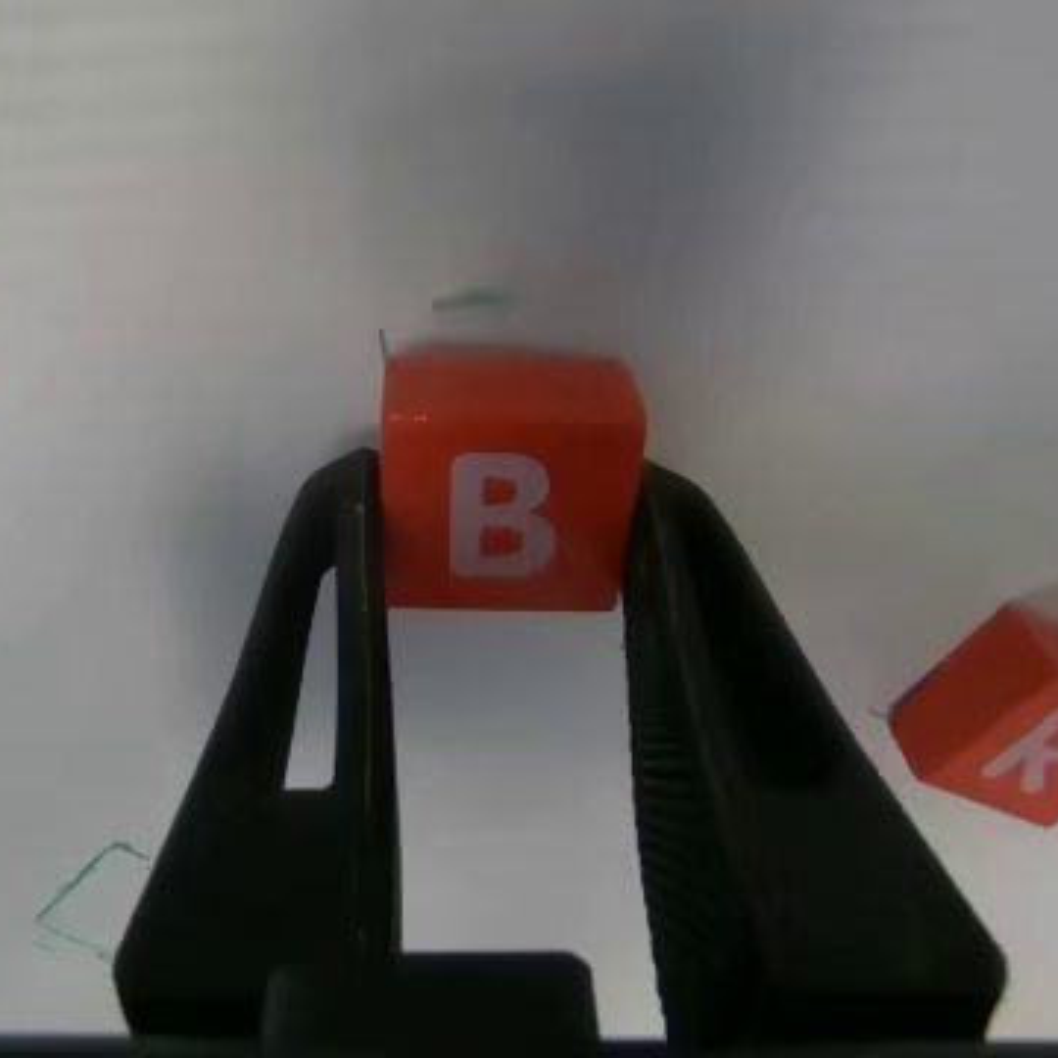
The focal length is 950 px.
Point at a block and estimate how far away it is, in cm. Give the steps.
Location: (512, 427)
Edges: (384, 476), (639, 482)
Span in the image = √((639 − 384)² + (482 − 476)²) = 255 px
Actual span ≈ 3.1 cm
Depth = focal length × actual span ÷ span in the image = 950 × 3.1 ÷ 255 = 11.5 cm
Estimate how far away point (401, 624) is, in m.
0.15
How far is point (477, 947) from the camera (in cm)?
21.3
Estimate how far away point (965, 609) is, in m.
0.15
